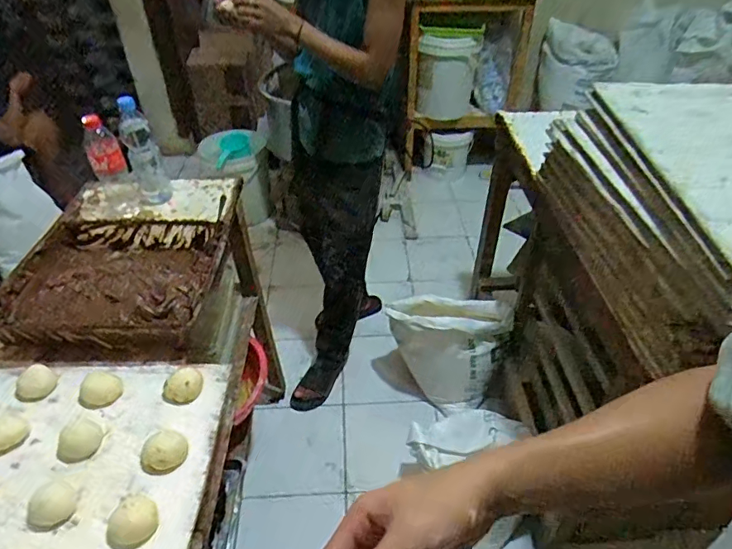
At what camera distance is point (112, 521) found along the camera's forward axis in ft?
2.066

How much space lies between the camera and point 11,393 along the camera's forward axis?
30.50 inches

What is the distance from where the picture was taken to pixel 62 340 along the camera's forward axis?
86.5 centimetres

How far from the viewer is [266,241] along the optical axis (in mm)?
2352

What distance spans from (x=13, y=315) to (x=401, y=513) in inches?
32.23

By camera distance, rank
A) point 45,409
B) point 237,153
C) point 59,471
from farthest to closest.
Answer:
point 237,153
point 45,409
point 59,471

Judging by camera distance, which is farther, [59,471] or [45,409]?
[45,409]

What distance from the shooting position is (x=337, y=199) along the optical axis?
1.620 meters

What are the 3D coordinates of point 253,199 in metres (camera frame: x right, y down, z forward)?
(-0.552, -0.368, 2.457)

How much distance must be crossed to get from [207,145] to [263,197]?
47.2 cm

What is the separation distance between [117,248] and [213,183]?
29.5 centimetres

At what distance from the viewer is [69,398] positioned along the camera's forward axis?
0.755m

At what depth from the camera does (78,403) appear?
750mm

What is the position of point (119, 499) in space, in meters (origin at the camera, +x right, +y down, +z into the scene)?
(-0.319, 0.292, 0.649)

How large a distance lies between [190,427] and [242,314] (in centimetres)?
62.1

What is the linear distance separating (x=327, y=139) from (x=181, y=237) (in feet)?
2.178

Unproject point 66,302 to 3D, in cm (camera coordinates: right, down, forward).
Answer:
(-54.0, 5.0, 90.3)

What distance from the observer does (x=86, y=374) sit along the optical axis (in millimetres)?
788

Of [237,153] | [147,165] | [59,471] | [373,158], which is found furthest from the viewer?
[237,153]

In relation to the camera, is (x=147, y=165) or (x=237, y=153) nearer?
(x=147, y=165)

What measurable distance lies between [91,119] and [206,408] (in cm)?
69.3

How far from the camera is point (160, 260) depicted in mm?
1001

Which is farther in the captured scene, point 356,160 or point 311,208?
point 311,208
